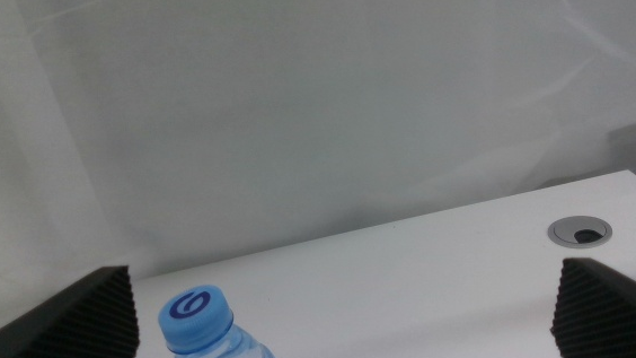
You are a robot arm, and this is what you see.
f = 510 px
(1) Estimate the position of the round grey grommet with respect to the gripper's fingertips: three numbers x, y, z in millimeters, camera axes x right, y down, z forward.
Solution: (233, 30, 361)
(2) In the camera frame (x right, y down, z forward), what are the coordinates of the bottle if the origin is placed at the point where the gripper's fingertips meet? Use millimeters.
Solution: (-57, 45, 105)
